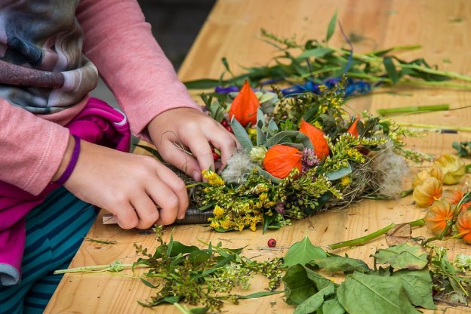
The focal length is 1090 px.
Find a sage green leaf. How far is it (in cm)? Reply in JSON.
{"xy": [340, 264], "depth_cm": 105.2}
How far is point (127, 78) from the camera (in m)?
1.273
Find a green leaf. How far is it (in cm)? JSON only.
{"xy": [404, 257], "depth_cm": 104.3}
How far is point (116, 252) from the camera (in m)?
1.114
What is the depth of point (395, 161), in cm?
118.5
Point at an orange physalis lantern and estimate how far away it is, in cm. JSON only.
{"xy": [244, 106], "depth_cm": 123.9}
